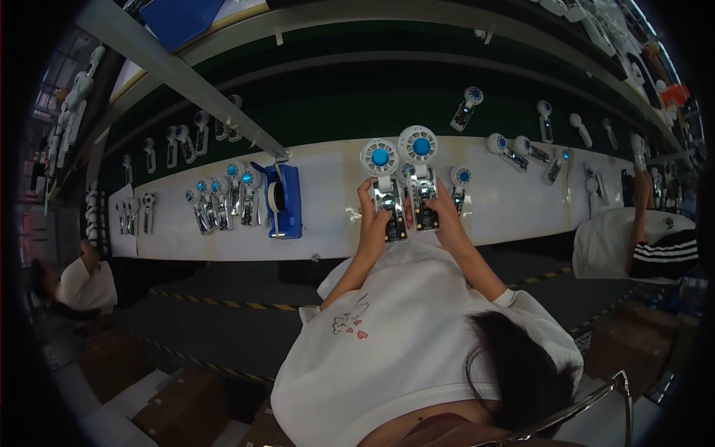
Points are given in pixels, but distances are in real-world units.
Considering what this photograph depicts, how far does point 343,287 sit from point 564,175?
848mm

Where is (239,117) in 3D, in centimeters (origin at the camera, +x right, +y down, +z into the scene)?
(-25.8, -21.0, 38.4)

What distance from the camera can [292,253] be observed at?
0.65m

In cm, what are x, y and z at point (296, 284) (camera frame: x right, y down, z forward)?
(-43.7, 40.6, 135.5)

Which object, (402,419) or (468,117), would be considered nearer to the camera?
(402,419)

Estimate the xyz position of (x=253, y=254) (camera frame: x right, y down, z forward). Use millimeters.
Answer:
(-346, 108, 645)

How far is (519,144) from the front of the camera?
0.57m

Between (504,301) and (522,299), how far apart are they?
3.9 cm

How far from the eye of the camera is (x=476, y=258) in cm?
35.1

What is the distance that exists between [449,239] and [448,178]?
31.6cm

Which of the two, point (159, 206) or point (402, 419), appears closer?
point (402, 419)

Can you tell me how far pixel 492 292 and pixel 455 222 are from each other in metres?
0.16

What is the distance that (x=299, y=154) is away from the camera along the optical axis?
634 mm

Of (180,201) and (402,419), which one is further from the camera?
(180,201)

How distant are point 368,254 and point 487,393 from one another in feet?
0.86

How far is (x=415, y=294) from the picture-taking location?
307 mm

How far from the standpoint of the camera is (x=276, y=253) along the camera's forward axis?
639 millimetres

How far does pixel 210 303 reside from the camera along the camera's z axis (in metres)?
1.35

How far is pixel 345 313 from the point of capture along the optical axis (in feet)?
1.06

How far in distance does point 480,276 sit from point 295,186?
51.5 cm

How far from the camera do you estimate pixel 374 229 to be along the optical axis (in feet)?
1.15
